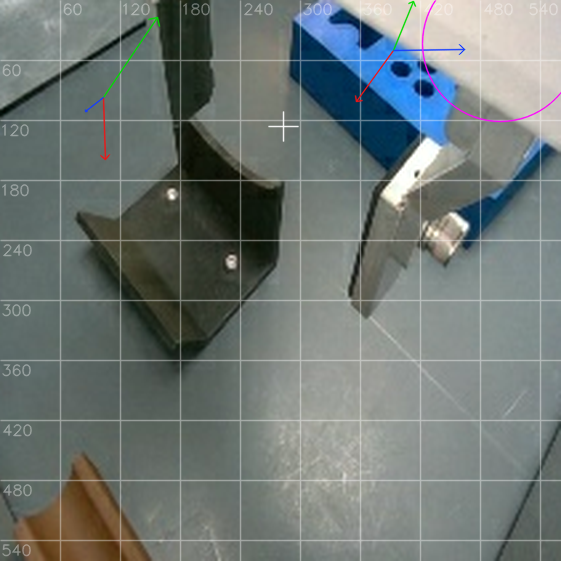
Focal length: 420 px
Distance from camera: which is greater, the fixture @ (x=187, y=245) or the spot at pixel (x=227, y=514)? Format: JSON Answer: {"answer": "fixture @ (x=187, y=245)"}
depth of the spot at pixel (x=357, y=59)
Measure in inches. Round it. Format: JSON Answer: {"answer_in": 15}
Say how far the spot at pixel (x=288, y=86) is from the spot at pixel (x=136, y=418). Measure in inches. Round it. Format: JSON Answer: {"answer_in": 12}
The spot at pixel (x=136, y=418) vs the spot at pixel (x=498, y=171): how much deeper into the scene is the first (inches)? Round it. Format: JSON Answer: {"answer_in": 8}
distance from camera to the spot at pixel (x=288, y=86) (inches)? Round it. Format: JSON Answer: {"answer_in": 17}
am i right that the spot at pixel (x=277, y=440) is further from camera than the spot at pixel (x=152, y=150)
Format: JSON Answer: {"answer": false}
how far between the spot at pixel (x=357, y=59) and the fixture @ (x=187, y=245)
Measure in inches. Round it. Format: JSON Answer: {"answer_in": 8}
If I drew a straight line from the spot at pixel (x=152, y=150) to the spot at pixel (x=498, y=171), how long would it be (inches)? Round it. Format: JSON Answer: {"answer_in": 14}
